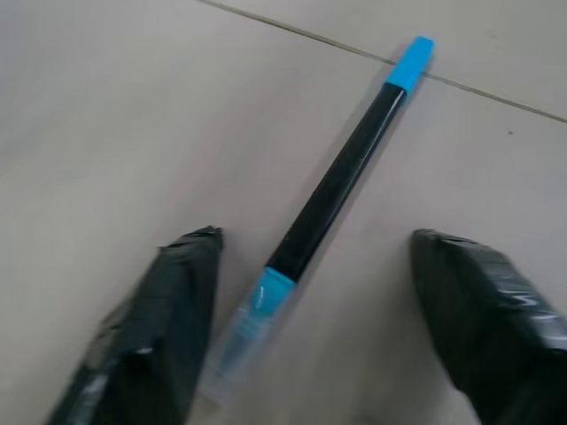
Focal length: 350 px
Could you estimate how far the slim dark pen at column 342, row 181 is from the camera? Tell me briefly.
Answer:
Estimated at 0.106 m.
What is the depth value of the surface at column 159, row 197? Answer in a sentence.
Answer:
It's about 0.111 m away.
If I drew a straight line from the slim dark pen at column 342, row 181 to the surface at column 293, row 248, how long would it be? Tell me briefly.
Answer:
About 0.026 m, straight-line.
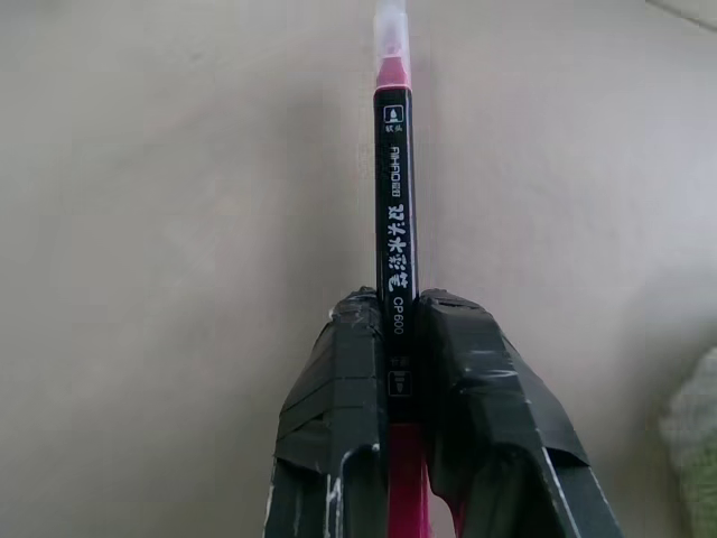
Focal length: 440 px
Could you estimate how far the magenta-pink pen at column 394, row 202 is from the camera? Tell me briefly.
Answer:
Estimated at 0.095 m.
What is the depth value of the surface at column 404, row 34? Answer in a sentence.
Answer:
It's about 0.109 m away.
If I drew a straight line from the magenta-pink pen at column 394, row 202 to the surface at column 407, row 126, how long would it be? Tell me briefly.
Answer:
About 0.018 m, straight-line.
